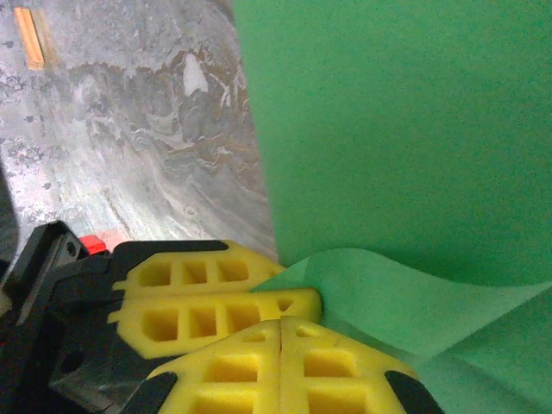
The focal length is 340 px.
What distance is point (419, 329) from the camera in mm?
84

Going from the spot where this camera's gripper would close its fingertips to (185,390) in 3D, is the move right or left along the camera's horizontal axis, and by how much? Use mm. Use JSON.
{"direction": "left", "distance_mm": 17}

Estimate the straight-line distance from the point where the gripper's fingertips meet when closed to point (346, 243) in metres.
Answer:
0.03

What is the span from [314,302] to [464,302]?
0.05 meters

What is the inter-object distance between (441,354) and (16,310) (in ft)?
0.43

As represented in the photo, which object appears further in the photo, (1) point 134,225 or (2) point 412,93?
(1) point 134,225

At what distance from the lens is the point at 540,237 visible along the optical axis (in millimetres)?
66

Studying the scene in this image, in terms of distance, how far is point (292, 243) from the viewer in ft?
0.41

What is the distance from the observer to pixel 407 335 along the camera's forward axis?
87 millimetres

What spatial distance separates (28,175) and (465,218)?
0.68m

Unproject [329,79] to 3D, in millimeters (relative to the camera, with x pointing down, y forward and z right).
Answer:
(-36, 95, 15)

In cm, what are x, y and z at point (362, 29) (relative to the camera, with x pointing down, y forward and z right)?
(-4.5, 8.4, 2.1)

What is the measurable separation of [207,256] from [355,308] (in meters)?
0.05

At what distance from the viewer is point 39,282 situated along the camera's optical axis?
0.378 feet

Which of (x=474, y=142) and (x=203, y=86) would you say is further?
(x=203, y=86)

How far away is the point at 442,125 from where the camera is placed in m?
0.07

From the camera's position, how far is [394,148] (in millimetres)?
85

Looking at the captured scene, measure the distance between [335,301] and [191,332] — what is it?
0.05 meters

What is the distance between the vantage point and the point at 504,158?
2.66 inches

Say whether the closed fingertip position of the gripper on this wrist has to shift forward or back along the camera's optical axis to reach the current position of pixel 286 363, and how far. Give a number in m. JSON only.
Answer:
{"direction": "back", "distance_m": 0.027}

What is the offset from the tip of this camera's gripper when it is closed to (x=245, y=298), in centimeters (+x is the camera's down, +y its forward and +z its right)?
(-0.7, 1.1, -1.1)

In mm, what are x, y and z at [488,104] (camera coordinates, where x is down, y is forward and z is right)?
(-21, 67, 43)

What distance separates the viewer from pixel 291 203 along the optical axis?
0.397 ft

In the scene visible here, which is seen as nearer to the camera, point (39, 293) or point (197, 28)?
point (39, 293)

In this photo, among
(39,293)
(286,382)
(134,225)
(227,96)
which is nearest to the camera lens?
(286,382)

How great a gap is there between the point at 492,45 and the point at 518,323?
0.191 feet

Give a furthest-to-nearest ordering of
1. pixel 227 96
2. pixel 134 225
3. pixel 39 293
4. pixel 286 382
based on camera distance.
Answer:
pixel 134 225
pixel 227 96
pixel 39 293
pixel 286 382
